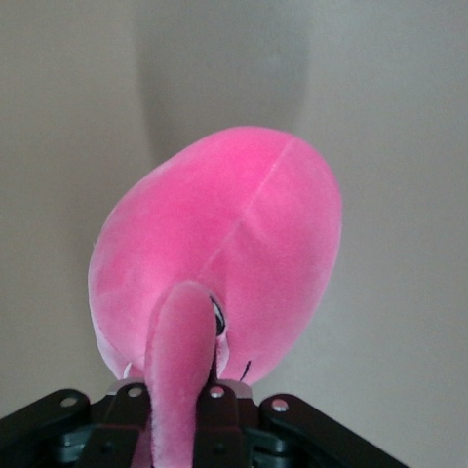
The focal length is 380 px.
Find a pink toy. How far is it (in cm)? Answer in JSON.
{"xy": [225, 233], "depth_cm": 17.9}
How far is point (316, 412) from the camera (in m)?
0.109
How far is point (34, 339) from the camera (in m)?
0.526
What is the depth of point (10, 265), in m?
0.484
